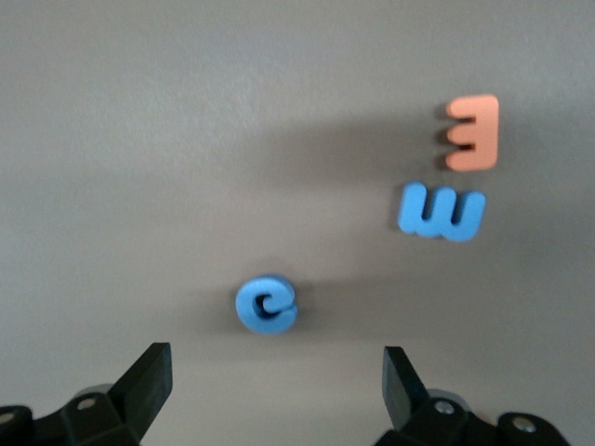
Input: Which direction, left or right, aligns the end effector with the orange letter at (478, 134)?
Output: Relative to the gripper, the orange letter at (478, 134) is on the right.
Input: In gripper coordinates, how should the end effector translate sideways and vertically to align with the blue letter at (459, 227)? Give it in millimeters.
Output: Aligning the claw with the blue letter at (459, 227) in the gripper's frame takes 86 millimeters to the right and 61 millimeters up.
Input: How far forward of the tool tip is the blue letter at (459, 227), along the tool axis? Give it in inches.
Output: To be level with the blue letter at (459, 227), the gripper must still advance 0.5 inches.
